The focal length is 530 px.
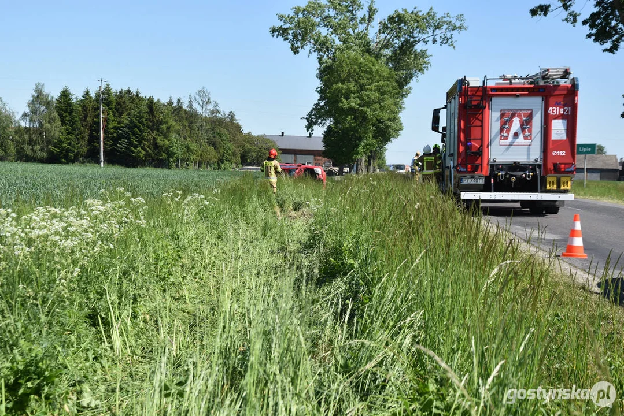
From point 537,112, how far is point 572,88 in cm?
103

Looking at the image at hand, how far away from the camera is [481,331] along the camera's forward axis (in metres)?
2.43

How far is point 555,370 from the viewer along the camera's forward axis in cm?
276

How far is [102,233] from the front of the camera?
17.6 ft

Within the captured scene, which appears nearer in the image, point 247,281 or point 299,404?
point 299,404

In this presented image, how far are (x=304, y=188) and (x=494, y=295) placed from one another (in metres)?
11.4

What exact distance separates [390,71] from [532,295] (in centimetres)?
4625

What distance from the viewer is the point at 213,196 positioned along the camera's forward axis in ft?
36.3

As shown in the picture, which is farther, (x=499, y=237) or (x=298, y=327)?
(x=499, y=237)

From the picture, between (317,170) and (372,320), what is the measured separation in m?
18.9

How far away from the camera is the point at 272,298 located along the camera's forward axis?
3.50 meters

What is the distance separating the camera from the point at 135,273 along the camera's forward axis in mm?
5047

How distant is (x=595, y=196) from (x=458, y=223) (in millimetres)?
25635

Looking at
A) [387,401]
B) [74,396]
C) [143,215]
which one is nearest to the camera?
[387,401]

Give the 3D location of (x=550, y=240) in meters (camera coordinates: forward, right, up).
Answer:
(9.48, 4.28, -0.58)

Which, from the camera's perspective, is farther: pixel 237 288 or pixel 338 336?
pixel 237 288

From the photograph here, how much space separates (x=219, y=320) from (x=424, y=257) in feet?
5.19

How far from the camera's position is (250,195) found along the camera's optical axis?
12.4 meters

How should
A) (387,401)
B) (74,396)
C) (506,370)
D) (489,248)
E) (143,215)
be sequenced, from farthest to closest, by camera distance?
(143,215)
(489,248)
(74,396)
(387,401)
(506,370)

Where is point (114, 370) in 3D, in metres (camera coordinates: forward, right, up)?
(3.54, -1.32, -1.09)

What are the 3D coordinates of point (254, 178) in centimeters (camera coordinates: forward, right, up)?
(2148, -235, 119)

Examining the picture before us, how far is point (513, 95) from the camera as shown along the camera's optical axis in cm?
1377

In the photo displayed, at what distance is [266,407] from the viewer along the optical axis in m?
2.46
